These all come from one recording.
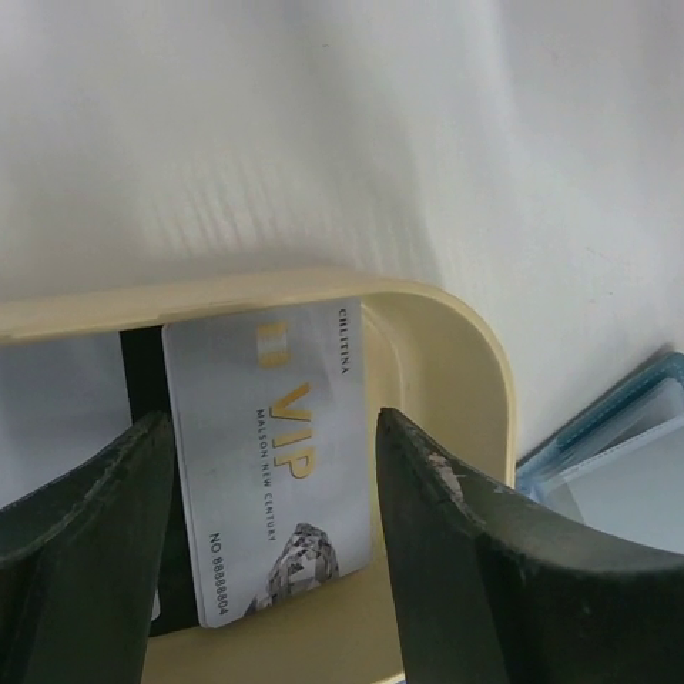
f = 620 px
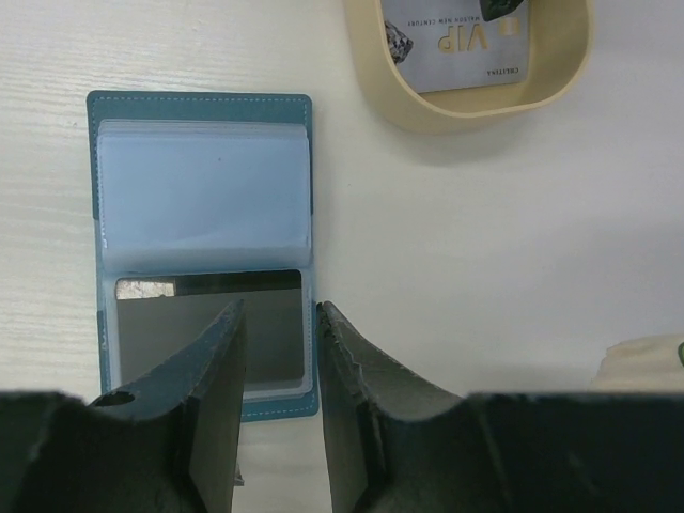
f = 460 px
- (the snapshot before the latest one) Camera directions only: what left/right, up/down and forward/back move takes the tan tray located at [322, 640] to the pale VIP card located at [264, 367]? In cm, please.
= left: 1.6 / up: 7.4 / back: 0.6
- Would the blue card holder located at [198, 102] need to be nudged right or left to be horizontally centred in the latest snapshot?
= right
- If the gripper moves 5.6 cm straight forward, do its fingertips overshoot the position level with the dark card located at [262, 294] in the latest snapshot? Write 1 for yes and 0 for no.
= 1
